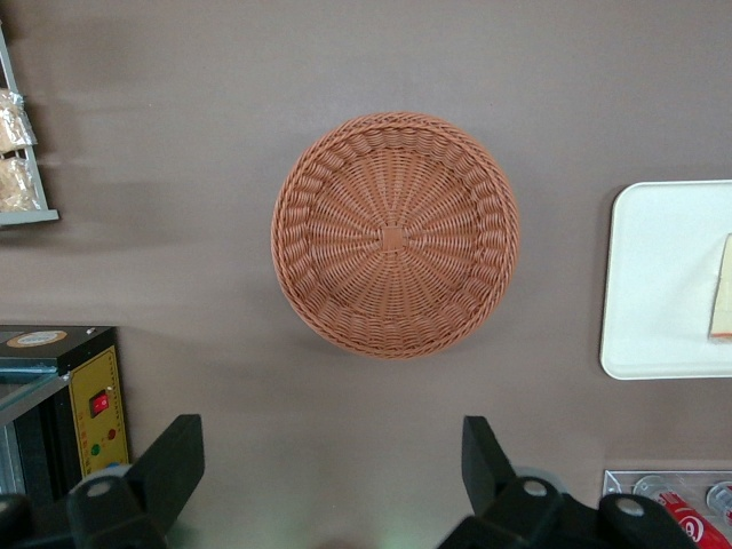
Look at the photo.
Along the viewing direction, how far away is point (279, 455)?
0.649 m
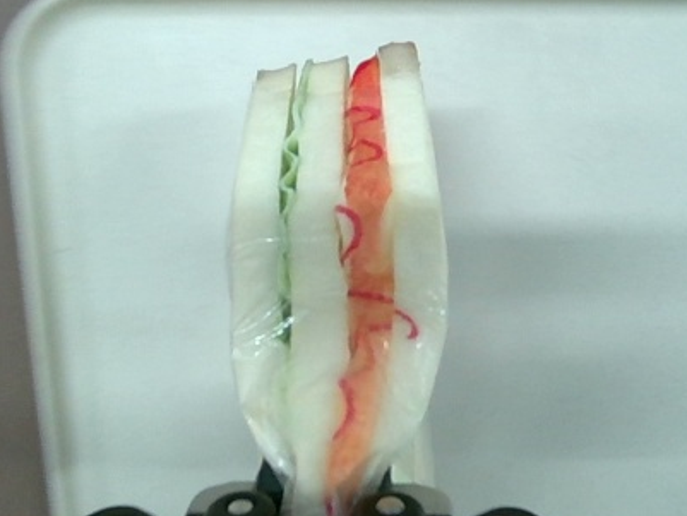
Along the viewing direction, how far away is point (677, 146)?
0.267 m
